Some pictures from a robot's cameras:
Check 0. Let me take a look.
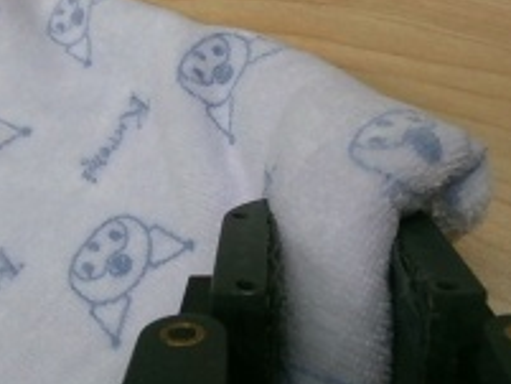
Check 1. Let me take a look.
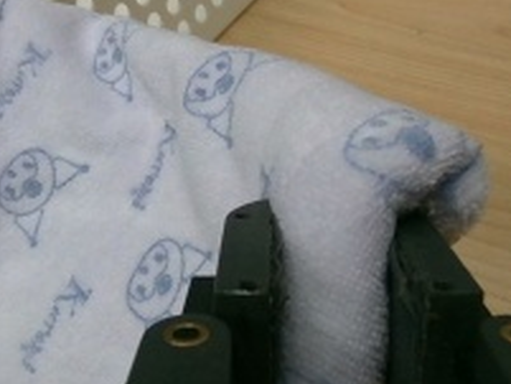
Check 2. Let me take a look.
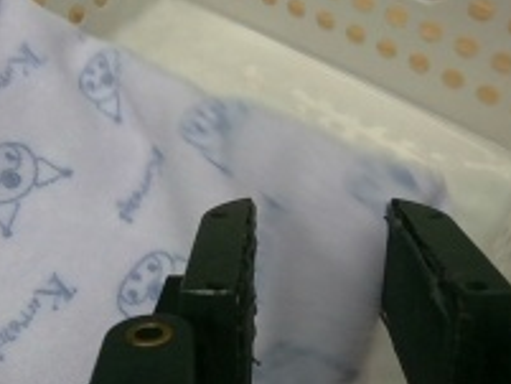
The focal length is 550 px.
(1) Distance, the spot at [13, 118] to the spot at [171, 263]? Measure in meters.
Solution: 0.069
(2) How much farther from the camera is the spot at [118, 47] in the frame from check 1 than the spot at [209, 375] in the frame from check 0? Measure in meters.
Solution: 0.116
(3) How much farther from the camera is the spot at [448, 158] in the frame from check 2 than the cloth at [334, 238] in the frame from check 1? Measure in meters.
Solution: 0.134
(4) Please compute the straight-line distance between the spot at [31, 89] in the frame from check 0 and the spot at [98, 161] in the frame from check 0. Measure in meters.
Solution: 0.038
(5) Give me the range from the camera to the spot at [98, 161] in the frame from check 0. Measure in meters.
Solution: 0.122
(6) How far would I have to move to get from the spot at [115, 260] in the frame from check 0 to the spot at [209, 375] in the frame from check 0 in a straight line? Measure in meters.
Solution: 0.047
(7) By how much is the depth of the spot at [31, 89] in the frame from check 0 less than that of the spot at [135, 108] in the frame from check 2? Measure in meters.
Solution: 0.033
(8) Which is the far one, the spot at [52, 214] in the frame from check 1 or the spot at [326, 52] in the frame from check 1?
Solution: spot at [326, 52] in the frame from check 1
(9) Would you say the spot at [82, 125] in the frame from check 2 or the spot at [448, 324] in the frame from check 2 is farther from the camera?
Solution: spot at [82, 125] in the frame from check 2
